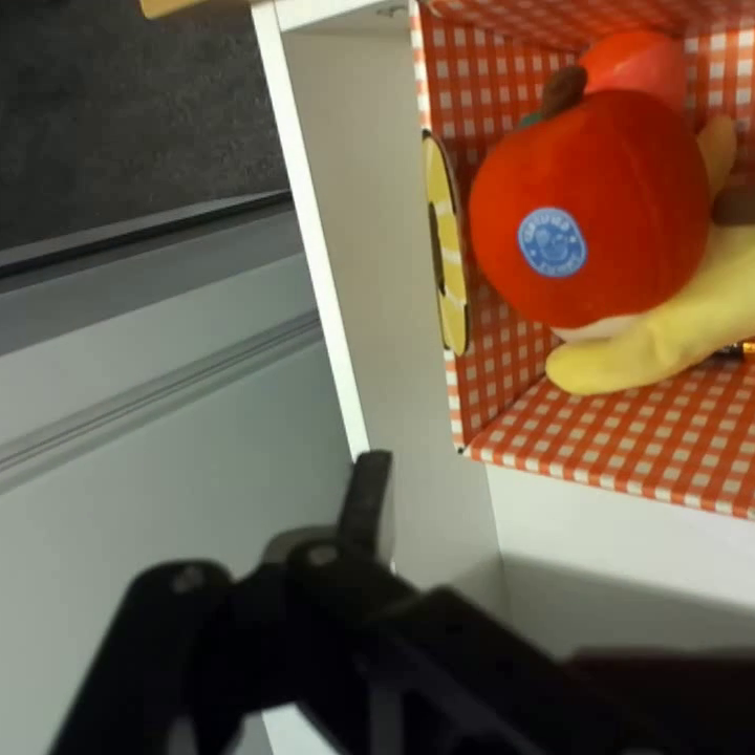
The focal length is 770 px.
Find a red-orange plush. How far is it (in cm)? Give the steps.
Location: (587, 197)
Endpoints: (483, 272), (702, 158)
Size in the image = √((702 − 483)² + (272 − 158)²) = 247 px
Actual size ≈ 7.6 cm
Distance from the camera = focal length × actual size ÷ size in the image = 770 × 7.6 ÷ 247 = 23.7 cm
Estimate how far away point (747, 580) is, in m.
0.38
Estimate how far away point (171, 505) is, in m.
0.41
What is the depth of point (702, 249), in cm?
24.6
